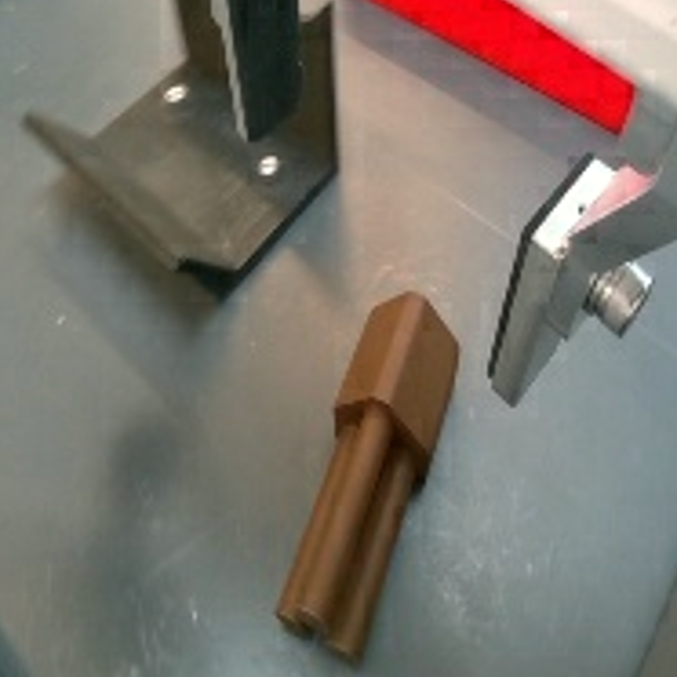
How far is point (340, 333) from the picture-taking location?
264 millimetres

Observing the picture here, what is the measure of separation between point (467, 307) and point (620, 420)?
0.247 ft

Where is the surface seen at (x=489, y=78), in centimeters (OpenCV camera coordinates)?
(9.2, -11.9, 34.2)

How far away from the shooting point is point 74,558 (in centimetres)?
22.2

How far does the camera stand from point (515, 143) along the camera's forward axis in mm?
315

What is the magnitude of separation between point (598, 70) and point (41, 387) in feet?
1.007

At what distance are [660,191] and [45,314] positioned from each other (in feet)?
0.887

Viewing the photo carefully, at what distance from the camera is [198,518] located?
227mm

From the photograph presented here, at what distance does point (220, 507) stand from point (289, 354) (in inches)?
2.37

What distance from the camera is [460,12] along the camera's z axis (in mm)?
343

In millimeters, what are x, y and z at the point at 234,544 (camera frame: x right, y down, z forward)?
(-40, 60, 222)

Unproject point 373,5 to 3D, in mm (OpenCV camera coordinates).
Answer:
(24, -170, 382)

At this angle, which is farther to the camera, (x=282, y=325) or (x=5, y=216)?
(x=5, y=216)

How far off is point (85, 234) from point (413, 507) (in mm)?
200

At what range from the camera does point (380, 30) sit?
369 millimetres

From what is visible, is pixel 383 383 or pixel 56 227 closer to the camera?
pixel 383 383

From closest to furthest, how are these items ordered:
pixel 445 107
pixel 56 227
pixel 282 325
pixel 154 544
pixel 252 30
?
pixel 252 30
pixel 154 544
pixel 282 325
pixel 56 227
pixel 445 107

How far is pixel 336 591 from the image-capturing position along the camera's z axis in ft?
0.599

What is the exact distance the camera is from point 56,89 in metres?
0.355

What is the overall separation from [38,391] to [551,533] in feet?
0.734

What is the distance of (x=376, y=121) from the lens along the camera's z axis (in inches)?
12.91

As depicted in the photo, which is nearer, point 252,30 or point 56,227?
point 252,30

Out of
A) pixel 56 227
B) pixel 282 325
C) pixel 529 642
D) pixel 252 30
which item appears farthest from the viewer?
pixel 56 227
